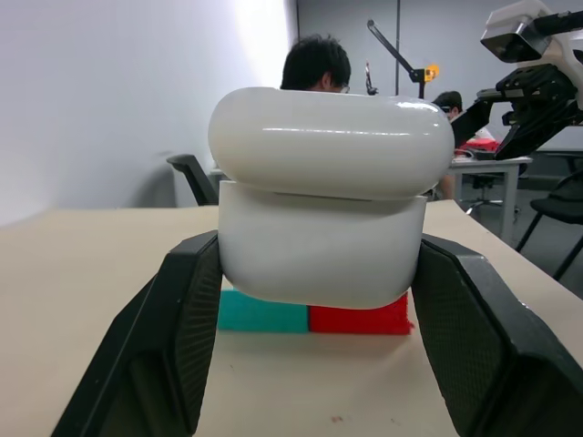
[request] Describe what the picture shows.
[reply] Two black gripper fingers hold a glossy white object with a rounded top above a light tabletop with teal and red patches, while people and a robot arm are visible in the background.
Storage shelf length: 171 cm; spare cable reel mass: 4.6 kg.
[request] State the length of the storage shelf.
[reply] 171 cm
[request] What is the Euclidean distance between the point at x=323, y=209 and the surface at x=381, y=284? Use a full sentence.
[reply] The 3D distance between the point at x=323, y=209 and the surface at x=381, y=284 comes to 23 millimetres.
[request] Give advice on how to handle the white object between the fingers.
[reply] Grip its smooth, glossy sides firmly but gently so it doesn't slip.
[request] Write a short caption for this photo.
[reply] Gripper holding a glossy white object
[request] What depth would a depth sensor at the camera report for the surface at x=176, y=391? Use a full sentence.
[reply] The distance between the lens and the surface at x=176, y=391 is 63 millimetres.
